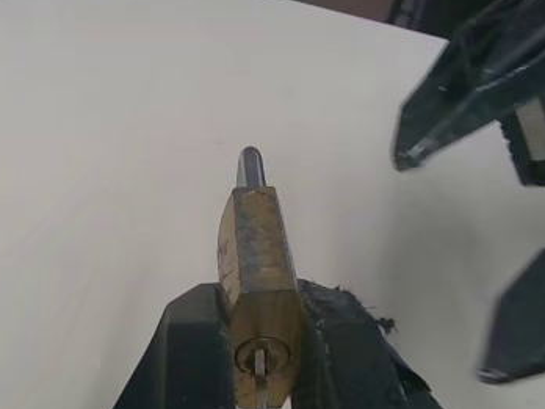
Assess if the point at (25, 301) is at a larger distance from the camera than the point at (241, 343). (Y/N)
Y
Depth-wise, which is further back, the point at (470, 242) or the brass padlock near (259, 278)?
The point at (470, 242), by depth.
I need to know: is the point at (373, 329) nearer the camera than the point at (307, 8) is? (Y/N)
Y
